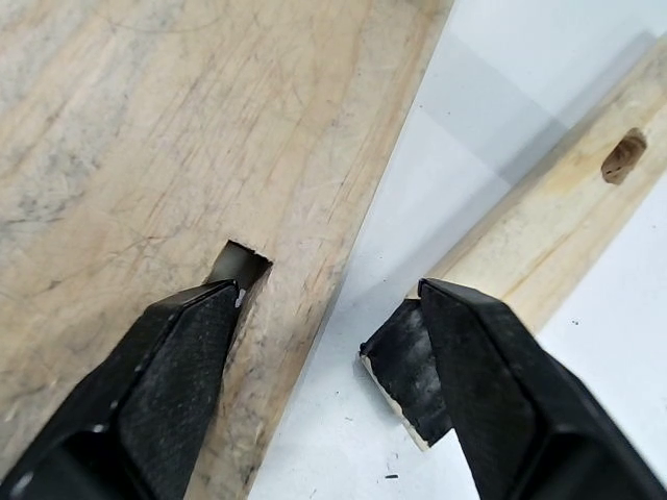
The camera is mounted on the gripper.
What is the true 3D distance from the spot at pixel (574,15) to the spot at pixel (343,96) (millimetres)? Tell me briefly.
Roughly 140 millimeters.

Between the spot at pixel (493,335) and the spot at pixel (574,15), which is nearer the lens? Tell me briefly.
The closer one is the spot at pixel (493,335).

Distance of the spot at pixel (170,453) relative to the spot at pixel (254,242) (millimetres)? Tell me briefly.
The distance is about 57 millimeters.

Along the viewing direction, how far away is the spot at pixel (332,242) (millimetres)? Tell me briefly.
Approximately 99 millimeters.

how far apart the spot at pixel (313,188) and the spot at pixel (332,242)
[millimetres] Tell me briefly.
Looks like 19 millimeters.

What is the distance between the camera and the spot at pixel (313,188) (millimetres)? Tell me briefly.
That's 102 millimeters.

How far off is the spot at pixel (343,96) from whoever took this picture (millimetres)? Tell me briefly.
It's about 112 millimeters away.

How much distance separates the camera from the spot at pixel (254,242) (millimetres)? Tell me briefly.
Approximately 97 millimeters.

